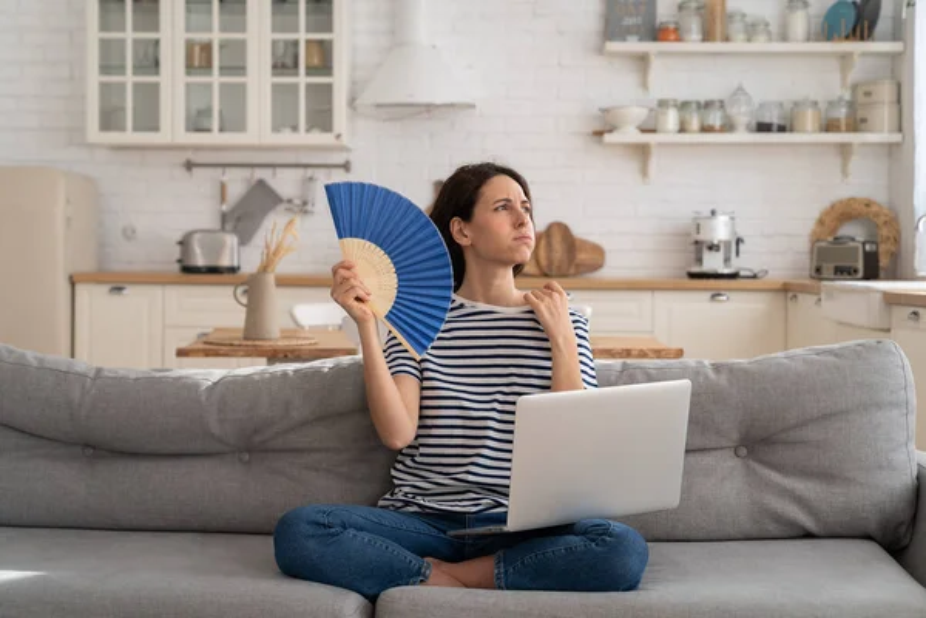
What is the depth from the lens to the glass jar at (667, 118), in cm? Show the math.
Edges: (667, 98), (667, 133)
Physical span across the view ≈ 17.0 cm
Apparent span = 133 − 98 = 35 px
Focal length ≈ 1190 px
Distance from the camera = focal length × physical span / apparent span = 1190 × 17.0 / 35 = 578.0 cm
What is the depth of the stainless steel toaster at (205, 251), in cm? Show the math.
Edges: (179, 251), (240, 251)
Physical span across the view ≈ 29.7 cm
Apparent span = 240 − 179 = 61 px
Distance from the camera = focal length × physical span / apparent span = 1190 × 29.7 / 61 = 579.4 cm
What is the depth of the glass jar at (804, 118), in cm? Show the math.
Edges: (806, 99), (806, 133)
Physical span across the view ≈ 16.6 cm
Apparent span = 133 − 99 = 34 px
Distance from the camera = focal length × physical span / apparent span = 1190 × 16.6 / 34 = 581.0 cm
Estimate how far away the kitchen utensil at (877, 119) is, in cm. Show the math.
Edges: (855, 117), (899, 117)
Physical span across the view ≈ 21.8 cm
Apparent span = 899 − 855 = 44 px
Distance from the camera = focal length × physical span / apparent span = 1190 × 21.8 / 44 = 589.6 cm
